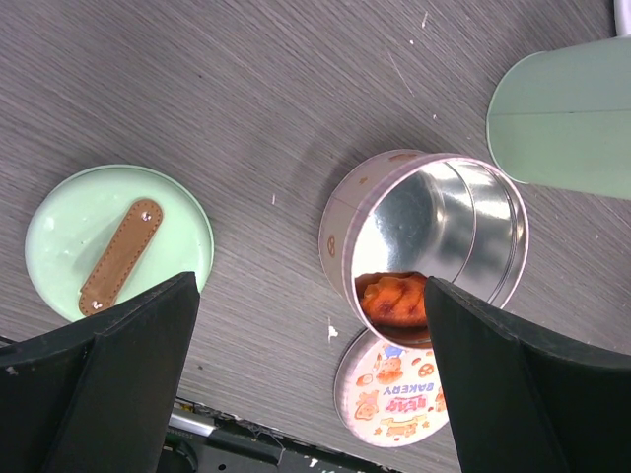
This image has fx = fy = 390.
To tow the mint-green lid at (69, 217) farther from the printed round lid at (394, 389), which way should the robot drag it, right or left?
Answer:
Left
In the camera image, which one lacks the other on its right side: the printed round lid at (394, 389) or the mint-green lid at (69, 217)?
Answer:
The printed round lid
Suppose the mint-green lid at (69, 217) and the printed round lid at (394, 389) were shifted, keeping their distances from the camera, so it looked straight through both. Which would be in front, the printed round lid at (394, 389) or the mint-green lid at (69, 217)?
Answer:
The mint-green lid
A robot ignoring depth compares the image sizes of the mint-green lid at (69, 217) and the printed round lid at (394, 389). Would it underestimate or overestimate the true size of the mint-green lid at (69, 217) relative to the printed round lid at (394, 389)?
Answer:
Overestimate
If the photo were read like a map with north at the top, which of the mint-green lid at (69, 217) or the printed round lid at (394, 389) would be further north?
Answer:
The mint-green lid
